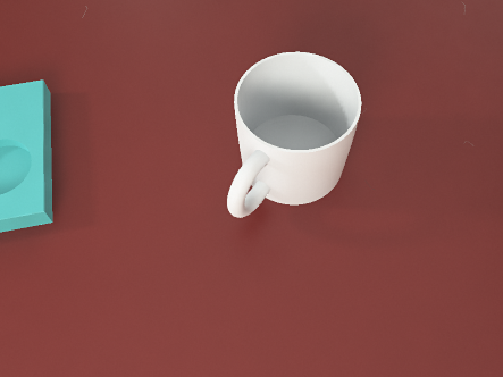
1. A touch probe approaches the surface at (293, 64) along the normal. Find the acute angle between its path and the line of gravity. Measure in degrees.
89 deg.
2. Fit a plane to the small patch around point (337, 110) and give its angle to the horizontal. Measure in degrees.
88 deg.
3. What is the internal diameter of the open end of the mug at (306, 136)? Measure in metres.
0.069 metres.
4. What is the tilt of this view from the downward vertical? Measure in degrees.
29 deg.
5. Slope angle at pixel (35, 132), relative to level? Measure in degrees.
0 deg.
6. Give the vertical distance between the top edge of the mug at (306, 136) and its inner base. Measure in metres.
0.059 metres.
